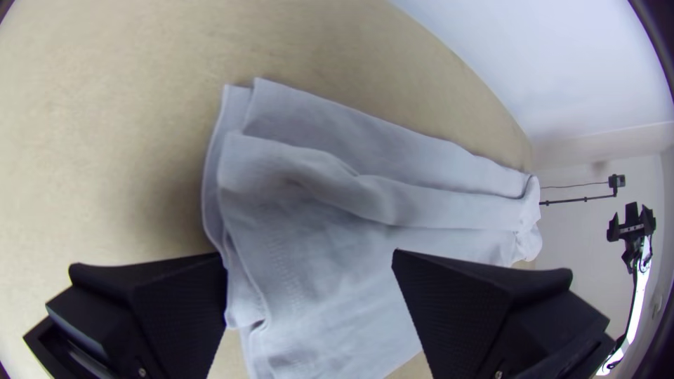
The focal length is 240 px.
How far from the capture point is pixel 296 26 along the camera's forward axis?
13.7 cm

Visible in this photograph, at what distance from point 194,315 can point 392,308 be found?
0.14 m

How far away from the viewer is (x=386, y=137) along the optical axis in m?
0.15

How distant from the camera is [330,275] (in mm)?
123

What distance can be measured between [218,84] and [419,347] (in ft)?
0.85

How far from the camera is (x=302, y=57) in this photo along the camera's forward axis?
0.451ft

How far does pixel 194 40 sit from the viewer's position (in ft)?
0.33

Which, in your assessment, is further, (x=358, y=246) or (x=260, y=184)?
(x=358, y=246)

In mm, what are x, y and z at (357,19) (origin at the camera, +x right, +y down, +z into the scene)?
(31, -150, 169)

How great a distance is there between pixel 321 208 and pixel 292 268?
0.111 ft

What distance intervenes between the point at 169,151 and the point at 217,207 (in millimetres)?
37

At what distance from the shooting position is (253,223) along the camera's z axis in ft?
0.34

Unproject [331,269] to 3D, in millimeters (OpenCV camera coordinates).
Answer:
(5, 41, 123)

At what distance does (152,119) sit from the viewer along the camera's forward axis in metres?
0.09

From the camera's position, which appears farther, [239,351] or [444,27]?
[444,27]

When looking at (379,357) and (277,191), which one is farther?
(379,357)

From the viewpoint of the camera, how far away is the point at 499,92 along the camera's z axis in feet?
1.35

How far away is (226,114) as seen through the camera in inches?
4.29

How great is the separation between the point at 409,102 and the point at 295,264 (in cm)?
16.4

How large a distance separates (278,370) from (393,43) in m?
0.28

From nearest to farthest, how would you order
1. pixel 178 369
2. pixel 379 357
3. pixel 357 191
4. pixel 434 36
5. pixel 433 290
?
1. pixel 178 369
2. pixel 433 290
3. pixel 357 191
4. pixel 379 357
5. pixel 434 36

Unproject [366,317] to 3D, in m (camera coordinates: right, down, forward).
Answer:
(0.029, 0.081, 0.140)

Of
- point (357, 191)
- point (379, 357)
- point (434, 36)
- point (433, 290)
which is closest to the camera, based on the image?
point (433, 290)
